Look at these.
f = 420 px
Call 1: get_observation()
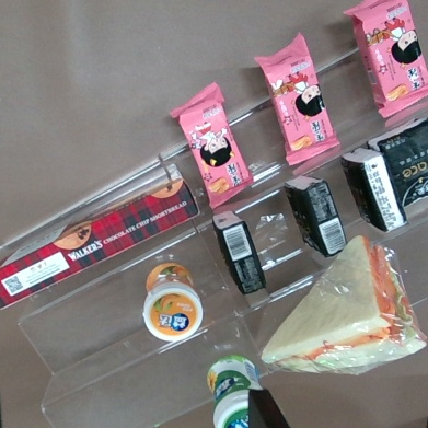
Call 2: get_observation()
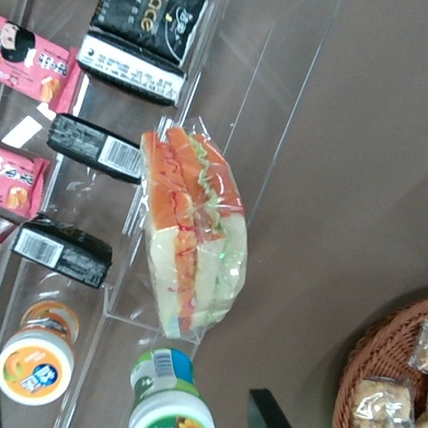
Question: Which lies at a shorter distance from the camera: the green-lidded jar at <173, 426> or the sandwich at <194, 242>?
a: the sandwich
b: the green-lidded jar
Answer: a: the sandwich

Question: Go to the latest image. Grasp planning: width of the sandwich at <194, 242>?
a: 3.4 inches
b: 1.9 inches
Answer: b: 1.9 inches

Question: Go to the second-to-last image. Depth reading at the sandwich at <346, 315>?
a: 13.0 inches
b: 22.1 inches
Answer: a: 13.0 inches

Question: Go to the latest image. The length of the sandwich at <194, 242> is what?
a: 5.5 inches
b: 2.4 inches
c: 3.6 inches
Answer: a: 5.5 inches

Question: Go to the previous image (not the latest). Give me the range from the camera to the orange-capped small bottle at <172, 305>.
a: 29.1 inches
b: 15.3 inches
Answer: b: 15.3 inches

